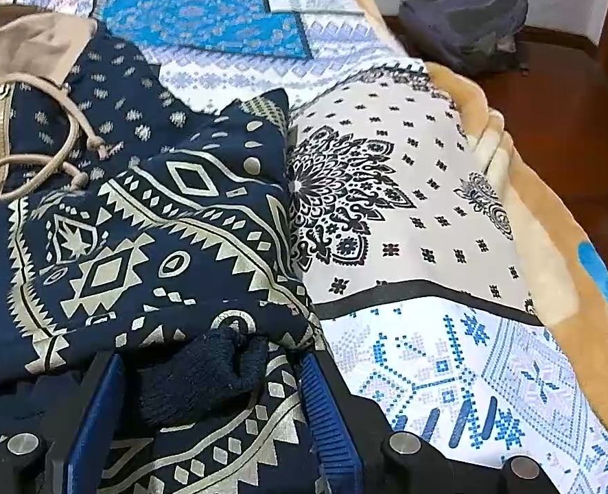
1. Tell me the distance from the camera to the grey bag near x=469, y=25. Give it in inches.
44.4
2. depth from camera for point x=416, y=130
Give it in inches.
8.6
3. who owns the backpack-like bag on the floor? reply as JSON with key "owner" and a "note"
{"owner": null, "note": "can't tell who owns it from the photo"}
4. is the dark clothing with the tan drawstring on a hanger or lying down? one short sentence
It's lying down on the bed.
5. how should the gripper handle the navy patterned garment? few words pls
Pinch a fold gently, lift slowly
